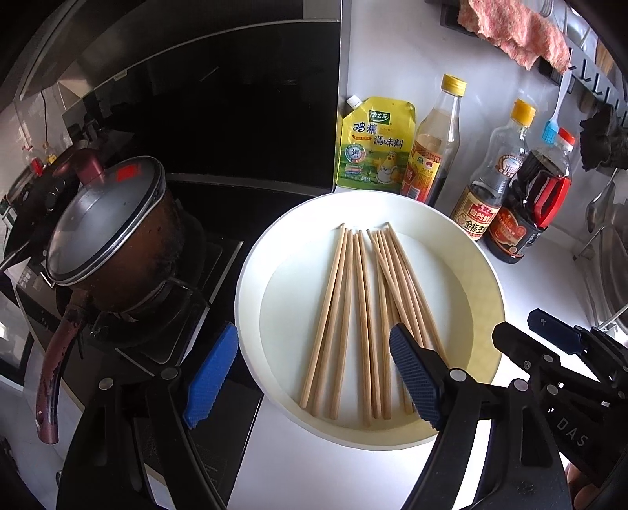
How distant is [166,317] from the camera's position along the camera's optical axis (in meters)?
0.238

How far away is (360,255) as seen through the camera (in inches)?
11.93

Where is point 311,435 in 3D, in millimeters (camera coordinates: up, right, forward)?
(-182, -3, 205)

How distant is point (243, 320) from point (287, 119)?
11.41 inches

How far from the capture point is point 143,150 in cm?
42.6

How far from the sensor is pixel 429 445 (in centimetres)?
18.9

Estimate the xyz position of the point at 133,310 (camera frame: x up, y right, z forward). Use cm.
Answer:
(-5.7, -21.6, 22.4)

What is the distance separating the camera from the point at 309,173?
1.286ft

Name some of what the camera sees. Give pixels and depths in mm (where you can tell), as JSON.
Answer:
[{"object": "pink cloth", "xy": [517, 31]}, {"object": "yellow seasoning pouch", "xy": [373, 149], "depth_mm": 375}, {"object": "shallow white plate", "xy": [487, 274], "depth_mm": 236}, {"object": "lidded brown pot", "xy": [105, 235]}]

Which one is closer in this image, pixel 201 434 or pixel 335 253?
pixel 201 434

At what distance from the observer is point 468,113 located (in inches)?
11.28

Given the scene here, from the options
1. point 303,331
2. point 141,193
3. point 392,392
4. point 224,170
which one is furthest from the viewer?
point 224,170

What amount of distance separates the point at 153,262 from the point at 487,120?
0.529 m

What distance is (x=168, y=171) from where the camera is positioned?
0.464 m

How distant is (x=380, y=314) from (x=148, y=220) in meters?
0.264

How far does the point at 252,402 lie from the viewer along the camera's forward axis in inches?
8.86

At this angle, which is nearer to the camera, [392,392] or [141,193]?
[141,193]

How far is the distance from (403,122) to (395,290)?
11.13 inches
